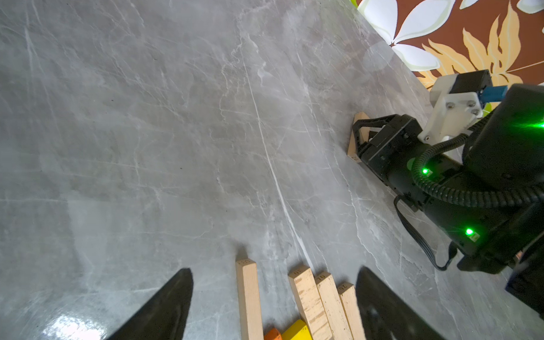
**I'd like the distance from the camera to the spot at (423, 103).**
44.4 cm

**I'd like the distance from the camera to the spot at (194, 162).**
20.9 cm

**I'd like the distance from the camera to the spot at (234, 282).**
20.5 cm

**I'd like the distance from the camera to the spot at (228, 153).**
22.7 cm

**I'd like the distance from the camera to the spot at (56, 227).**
15.6 cm

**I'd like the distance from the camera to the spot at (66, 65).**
17.8 cm

